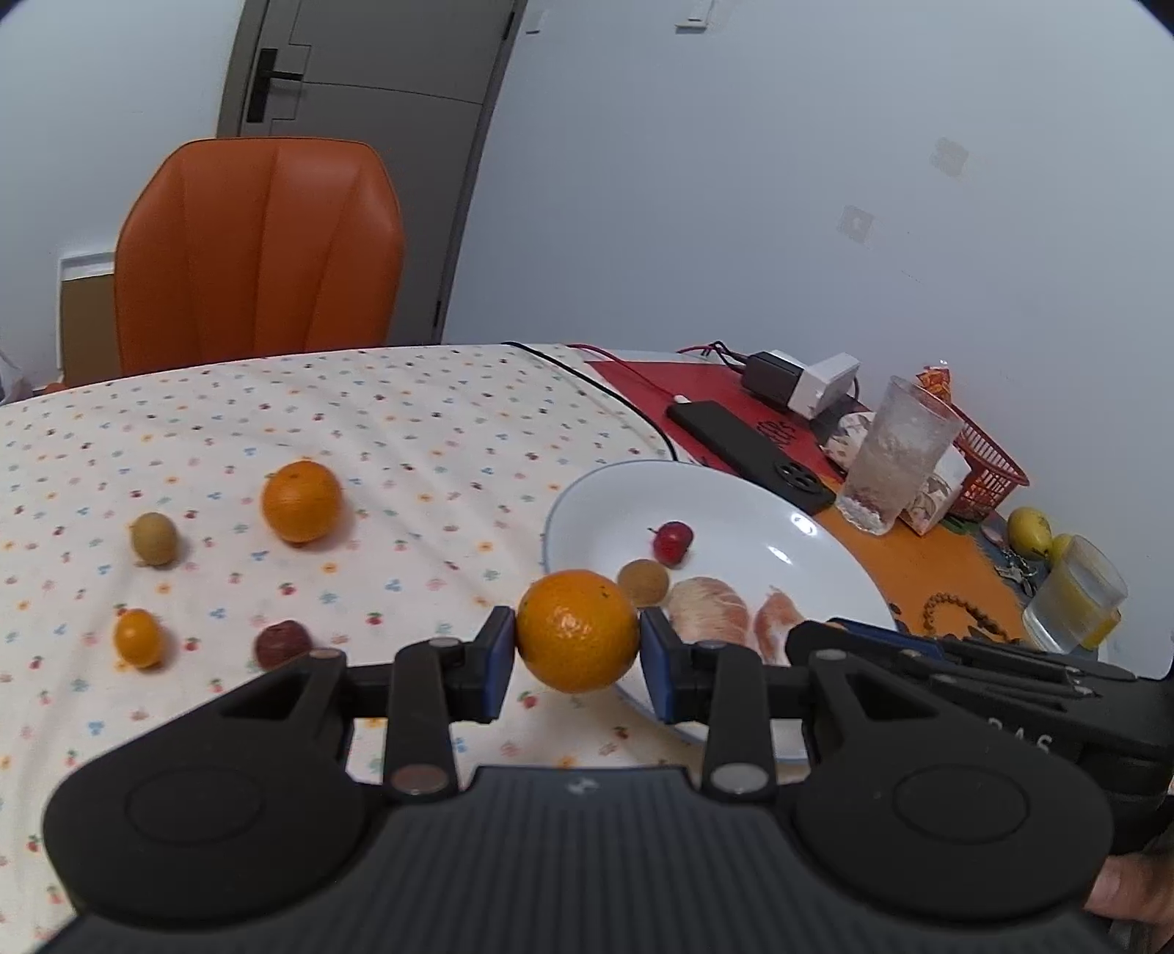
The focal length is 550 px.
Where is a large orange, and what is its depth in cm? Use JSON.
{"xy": [577, 621], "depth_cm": 14.0}
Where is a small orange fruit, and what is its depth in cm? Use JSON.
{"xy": [136, 630], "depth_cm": 16.6}
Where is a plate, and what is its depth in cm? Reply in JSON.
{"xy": [752, 541], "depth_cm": 34.5}
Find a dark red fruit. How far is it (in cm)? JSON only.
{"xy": [279, 643], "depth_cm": 19.0}
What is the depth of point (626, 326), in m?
1.213
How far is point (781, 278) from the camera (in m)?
0.870
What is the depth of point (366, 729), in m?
0.194
